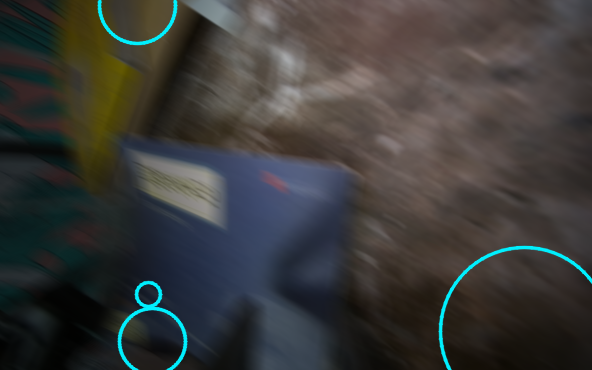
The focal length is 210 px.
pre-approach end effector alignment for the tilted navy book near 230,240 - left by 1.4 inches, up by 0.4 inches
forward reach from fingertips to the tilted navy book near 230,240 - 1.4 inches
